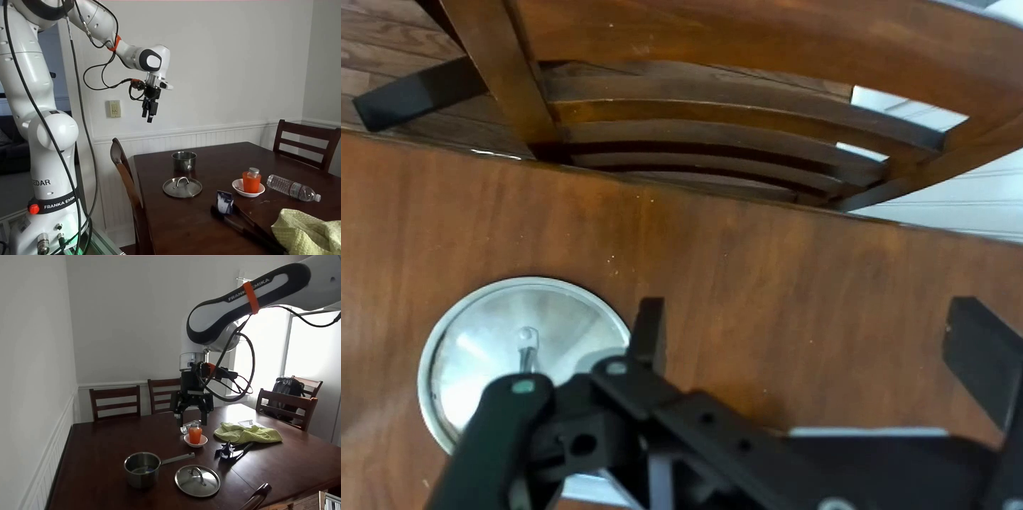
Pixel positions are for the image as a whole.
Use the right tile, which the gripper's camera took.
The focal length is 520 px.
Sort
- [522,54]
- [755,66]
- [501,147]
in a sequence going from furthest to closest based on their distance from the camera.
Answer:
[501,147] > [755,66] > [522,54]

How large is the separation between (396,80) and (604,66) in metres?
0.927

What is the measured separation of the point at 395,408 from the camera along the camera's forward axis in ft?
1.558

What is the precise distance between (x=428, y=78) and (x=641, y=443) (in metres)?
1.225

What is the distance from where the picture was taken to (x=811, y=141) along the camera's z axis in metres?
0.502

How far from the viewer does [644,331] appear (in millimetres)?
135

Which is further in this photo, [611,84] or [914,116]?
[914,116]

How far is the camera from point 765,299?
0.506 m

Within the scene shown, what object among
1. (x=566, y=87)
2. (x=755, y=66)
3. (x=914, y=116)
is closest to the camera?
(x=755, y=66)

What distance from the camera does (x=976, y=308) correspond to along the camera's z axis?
142mm

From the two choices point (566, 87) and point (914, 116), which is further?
point (914, 116)

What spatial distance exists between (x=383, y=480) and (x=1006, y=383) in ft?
1.717

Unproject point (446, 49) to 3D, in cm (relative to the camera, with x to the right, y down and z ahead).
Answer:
(-52.8, -46.3, 120.6)

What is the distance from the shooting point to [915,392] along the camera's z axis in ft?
1.761

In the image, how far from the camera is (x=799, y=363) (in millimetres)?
517

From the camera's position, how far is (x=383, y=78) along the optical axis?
1199mm

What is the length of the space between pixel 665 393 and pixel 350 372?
1.536ft

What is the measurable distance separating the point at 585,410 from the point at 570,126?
392 mm

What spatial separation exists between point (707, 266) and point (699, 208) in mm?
55

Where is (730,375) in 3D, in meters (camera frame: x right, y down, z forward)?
(0.048, 0.118, 0.509)

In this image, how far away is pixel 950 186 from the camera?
0.835 m

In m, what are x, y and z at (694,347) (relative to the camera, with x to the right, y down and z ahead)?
(0.013, 0.090, 0.502)

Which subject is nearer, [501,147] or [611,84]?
[611,84]
